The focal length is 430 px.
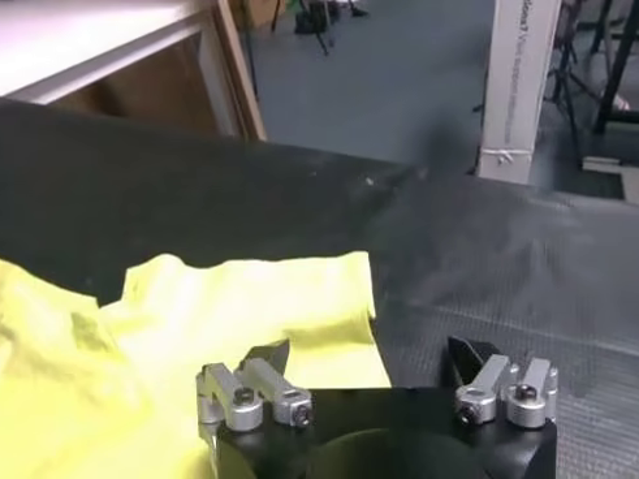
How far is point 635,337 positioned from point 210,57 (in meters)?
1.10

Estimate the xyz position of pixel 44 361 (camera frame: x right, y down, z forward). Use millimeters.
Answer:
(-156, 69, 252)

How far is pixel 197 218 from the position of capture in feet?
1.12

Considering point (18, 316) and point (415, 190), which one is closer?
point (18, 316)

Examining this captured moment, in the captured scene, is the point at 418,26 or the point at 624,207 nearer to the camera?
the point at 624,207

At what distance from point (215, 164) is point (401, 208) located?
0.18 meters

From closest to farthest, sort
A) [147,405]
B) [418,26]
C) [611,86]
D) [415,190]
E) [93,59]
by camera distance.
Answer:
[147,405], [415,190], [93,59], [611,86], [418,26]

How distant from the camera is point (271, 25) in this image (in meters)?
3.61

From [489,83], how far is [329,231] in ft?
2.40

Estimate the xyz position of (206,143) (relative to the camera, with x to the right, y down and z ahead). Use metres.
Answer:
(-0.110, -0.094, 0.429)

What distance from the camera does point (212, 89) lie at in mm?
1131

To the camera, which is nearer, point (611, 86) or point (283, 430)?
point (283, 430)

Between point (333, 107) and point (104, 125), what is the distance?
6.431ft

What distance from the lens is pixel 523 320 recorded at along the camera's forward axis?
0.23 metres

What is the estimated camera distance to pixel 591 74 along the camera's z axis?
7.190ft

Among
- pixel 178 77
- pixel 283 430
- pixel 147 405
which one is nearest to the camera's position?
pixel 283 430

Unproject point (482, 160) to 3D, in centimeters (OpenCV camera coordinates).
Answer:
(38.1, -18.4, 97.6)

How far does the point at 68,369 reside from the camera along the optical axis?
24.6 cm

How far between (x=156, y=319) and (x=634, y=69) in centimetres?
284.2

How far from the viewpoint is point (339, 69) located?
274.5 cm

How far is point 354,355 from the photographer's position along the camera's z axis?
8.91 inches

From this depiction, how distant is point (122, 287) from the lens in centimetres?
29.4

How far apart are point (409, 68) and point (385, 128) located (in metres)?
0.77
